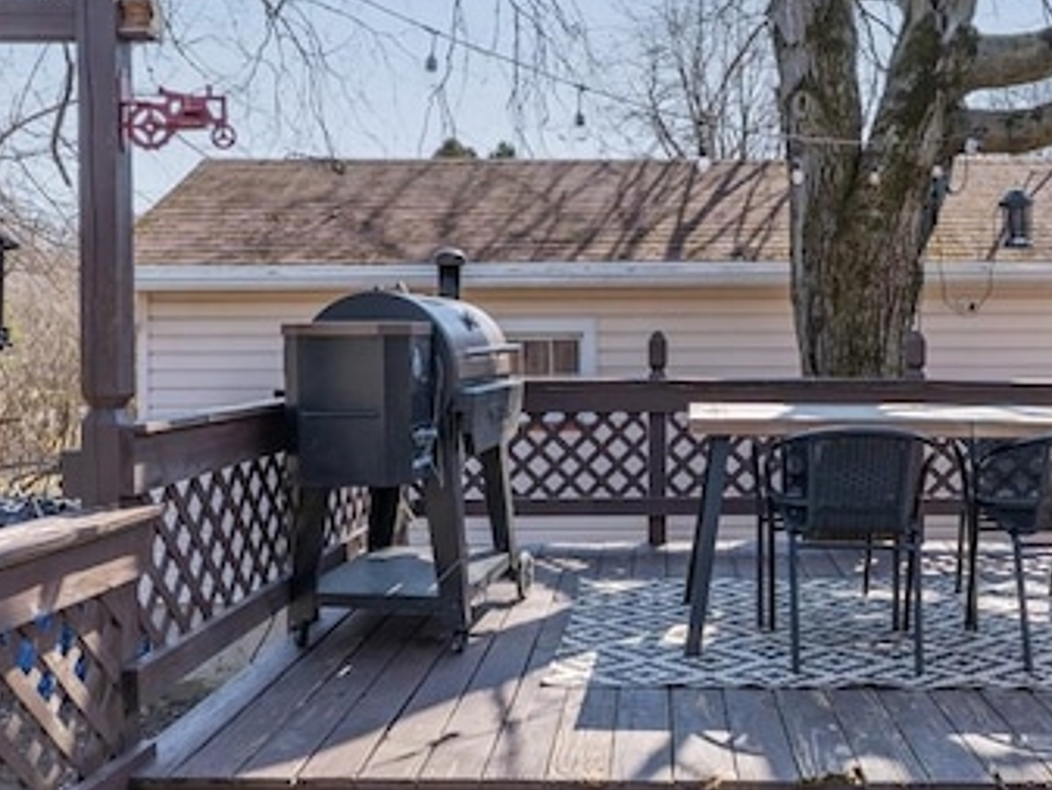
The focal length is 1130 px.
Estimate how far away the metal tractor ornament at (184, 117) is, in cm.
291.1
